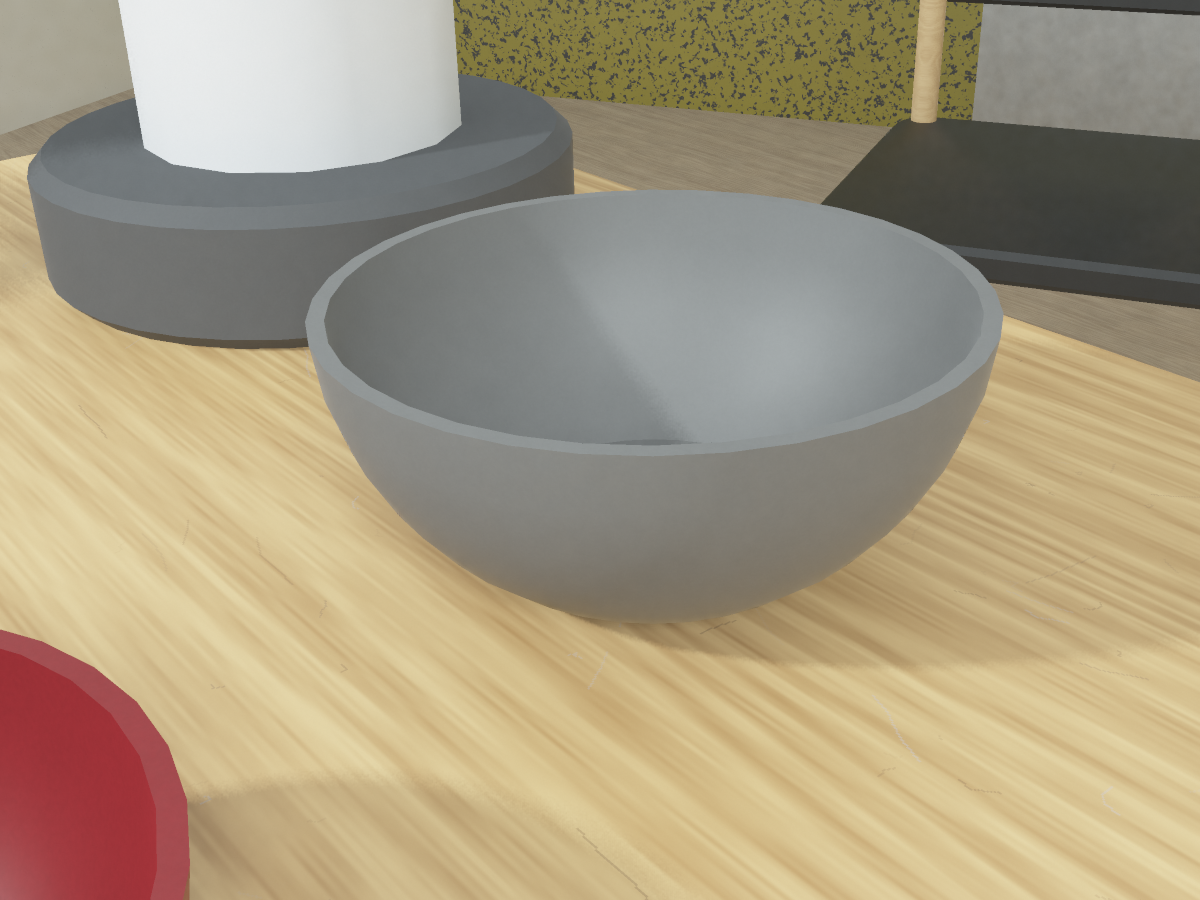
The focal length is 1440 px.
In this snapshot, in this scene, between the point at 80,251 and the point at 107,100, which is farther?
the point at 107,100

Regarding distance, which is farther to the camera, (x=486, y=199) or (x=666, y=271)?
(x=486, y=199)

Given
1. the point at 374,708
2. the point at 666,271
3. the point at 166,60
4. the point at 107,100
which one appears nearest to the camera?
the point at 374,708

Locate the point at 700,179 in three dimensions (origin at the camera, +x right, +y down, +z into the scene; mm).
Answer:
(206, -555, 2945)

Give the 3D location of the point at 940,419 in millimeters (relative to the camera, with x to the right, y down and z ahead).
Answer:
(49, -4, 205)

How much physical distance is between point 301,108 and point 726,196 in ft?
0.382

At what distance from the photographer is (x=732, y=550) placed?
201 mm

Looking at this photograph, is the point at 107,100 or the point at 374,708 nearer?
the point at 374,708

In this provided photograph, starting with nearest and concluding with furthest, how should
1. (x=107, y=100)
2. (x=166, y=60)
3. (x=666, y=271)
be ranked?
(x=666, y=271) → (x=166, y=60) → (x=107, y=100)

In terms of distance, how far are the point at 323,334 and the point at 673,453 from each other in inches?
2.67

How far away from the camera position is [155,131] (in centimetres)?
35.9

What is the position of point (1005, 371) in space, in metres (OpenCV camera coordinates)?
(0.091, -0.018, 0.321)

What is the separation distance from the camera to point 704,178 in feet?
9.680

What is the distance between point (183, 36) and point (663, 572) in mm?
206

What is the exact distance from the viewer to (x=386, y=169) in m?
0.348

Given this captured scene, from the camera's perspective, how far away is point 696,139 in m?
3.206

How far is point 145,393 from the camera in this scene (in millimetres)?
321

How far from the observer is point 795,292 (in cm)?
28.1

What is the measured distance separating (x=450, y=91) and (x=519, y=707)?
0.205 m

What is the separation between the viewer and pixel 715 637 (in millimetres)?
234

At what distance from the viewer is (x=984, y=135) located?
1542 mm

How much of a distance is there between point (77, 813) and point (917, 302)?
0.165 metres

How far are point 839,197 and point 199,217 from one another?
1106 millimetres
